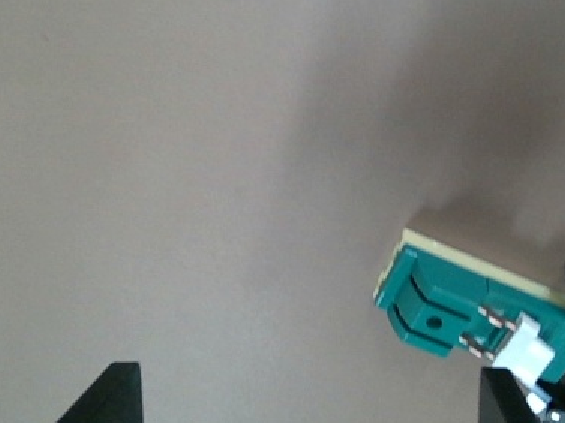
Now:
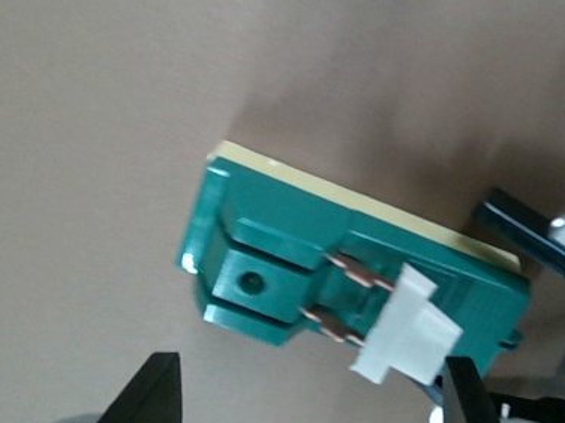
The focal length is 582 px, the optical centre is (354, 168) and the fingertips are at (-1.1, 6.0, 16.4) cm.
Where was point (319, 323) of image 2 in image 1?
[467, 344]
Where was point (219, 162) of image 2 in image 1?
[408, 246]
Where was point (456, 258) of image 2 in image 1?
[551, 308]
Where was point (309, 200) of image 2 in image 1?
[464, 271]
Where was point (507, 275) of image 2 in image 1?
out of view
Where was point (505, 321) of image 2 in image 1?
out of view
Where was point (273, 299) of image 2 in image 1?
[445, 332]
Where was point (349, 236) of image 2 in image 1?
[488, 294]
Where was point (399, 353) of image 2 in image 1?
[516, 365]
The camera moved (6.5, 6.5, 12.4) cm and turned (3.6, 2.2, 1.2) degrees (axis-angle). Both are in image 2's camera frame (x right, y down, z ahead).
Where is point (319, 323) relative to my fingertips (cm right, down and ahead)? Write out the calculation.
Match in image 1: (467, 344)
Lens distortion: small
Corrected for the turn = (467, 344) rotated by (-3.6, -2.2, -1.2) degrees = (450, 381)
Disparity in x = 450 - 319 = 131 px
Pixels from centre = 450 - 354 = 96 px
Depth = (focal length * move right - pixels from centre * move ahead) / disparity = (582 * 6.5 - 96 * 12.4) / 131 = (3783 - 1190.4) / 131 = 2592.6 / 131 = 19.8 cm
Right of the camera = (x - centre x) * depth / focal length = (319 - 354) * 19.8 / 582 = -1.2 cm
Down from the camera = (y - centre y) * depth / focal length = (323 - 168) * 19.8 / 582 = 5.3 cm
From the fingertips = (right, down, depth) - fingertips = (-1.2, 5.3, 19.8) - (-1.1, 6.0, 16.4) = (-0.1, -0.7, 3.4) cm
Would closing now pinch that exact spot? no
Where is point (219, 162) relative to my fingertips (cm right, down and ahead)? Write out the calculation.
Match in image 1: (408, 246)
Lens distortion: small
Corrected for the turn = (408, 246) rotated by (-3.6, -2.2, -1.2) degrees = (388, 282)
Disparity in x = 388 - 219 = 169 px
Pixels from centre = 388 - 354 = 34 px
Depth = (focal length * move right - pixels from centre * move ahead) / disparity = (582 * 6.5 - 34 * 12.4) / 169 = (3783 - 421.6) / 169 = 3361.4 / 169 = 19.9 cm
Right of the camera = (x - centre x) * depth / focal length = (219 - 354) * 19.9 / 582 = -4.6 cm
Down from the camera = (y - centre y) * depth / focal length = (162 - 168) * 19.9 / 582 = -0.2 cm
From the fingertips = (right, down, depth) - fingertips = (-4.6, -0.2, 19.9) - (-1.1, 6.0, 16.4) = (-3.5, -6.2, 3.5) cm
Would closing now pinch that exact spot? no
